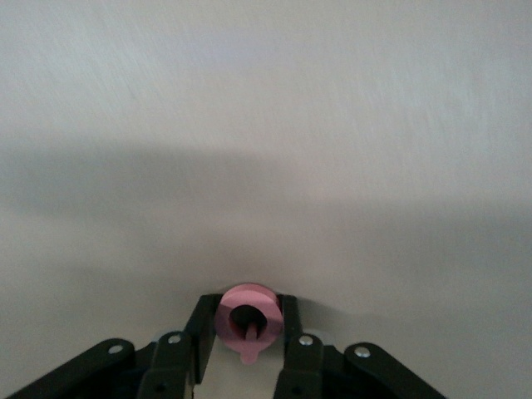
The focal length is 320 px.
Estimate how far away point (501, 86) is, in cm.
13.5
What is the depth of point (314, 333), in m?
0.159
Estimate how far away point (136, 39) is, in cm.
13.7
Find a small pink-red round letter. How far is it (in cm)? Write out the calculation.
Pixel: (249, 296)
Opposite edges: (224, 342), (274, 292)
Size in pixels = √((274 − 224)² + (342 − 292)²) = 71 px
Real size ≈ 3.2 cm
Depth = focal length × real size ÷ size in pixels = 320 × 3.2 ÷ 71 = 14.4 cm
